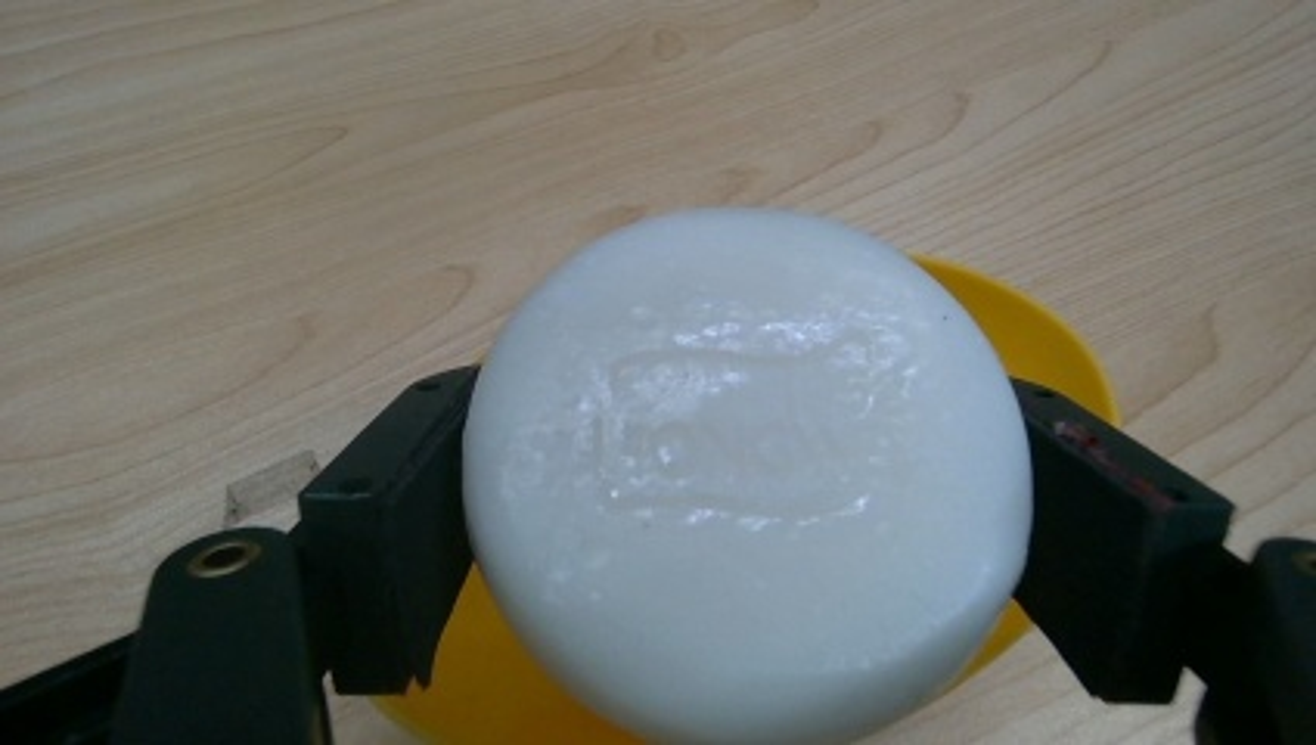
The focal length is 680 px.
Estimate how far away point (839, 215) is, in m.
0.196
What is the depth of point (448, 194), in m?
0.192
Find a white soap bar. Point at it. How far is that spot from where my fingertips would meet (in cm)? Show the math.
Where the fingertips would meet: pixel (715, 417), depth: about 11.4 cm
White soap bar: pixel (752, 488), depth: about 6.9 cm
Ahead = object depth - fingertip depth = 6.9 - 11.4 = -4.5 cm
Right of the fingertips: about 0.0 cm
Down from the fingertips: about 0.4 cm
Distance = sqrt(ahead^2 + right^2 + down^2) = sqrt((-4.5)^2 + 0.0^2 + 0.4^2) = 4.5 cm
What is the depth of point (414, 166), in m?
0.196
